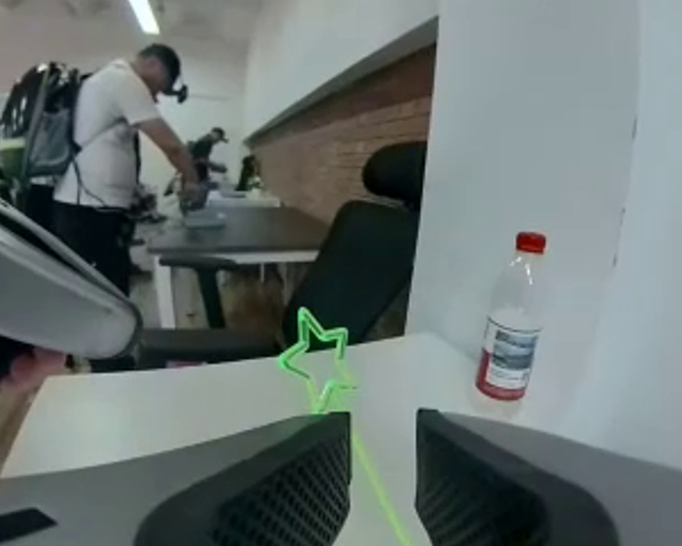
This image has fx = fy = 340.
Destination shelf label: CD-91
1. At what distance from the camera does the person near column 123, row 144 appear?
About 107.8 cm
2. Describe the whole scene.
A gripper points across a white table with a green star-shaped stick in front of its jaws and a plastic bottle with a red cap to the right. Behind the table are a black office chair, a dark desk and a brick wall. A man in a white shirt and dark cap works at the desk, and someone else is farther back.
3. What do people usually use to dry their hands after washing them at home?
A hand towel
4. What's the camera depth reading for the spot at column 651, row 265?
About 27.0 cm
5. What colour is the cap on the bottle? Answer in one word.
Red
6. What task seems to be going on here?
Picking up a star-shaped stick
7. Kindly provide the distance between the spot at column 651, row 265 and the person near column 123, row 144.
About 143.0 cm
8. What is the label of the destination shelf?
CD-91
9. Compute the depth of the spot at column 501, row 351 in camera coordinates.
About 34.5 cm
